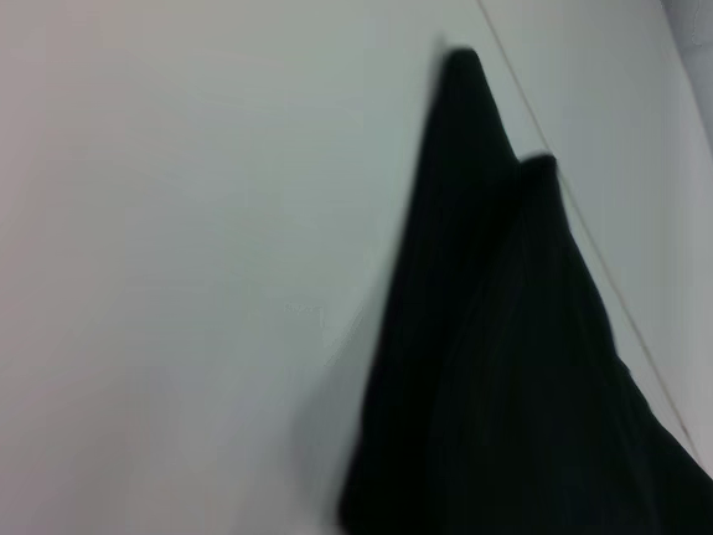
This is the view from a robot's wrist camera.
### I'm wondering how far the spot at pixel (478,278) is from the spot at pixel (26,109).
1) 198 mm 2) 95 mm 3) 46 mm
1

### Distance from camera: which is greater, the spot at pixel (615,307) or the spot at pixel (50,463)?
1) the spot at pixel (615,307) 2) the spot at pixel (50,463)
1

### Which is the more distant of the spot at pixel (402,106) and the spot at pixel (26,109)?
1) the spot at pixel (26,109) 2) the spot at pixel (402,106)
2

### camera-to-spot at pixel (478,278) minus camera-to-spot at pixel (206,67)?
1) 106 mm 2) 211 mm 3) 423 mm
1

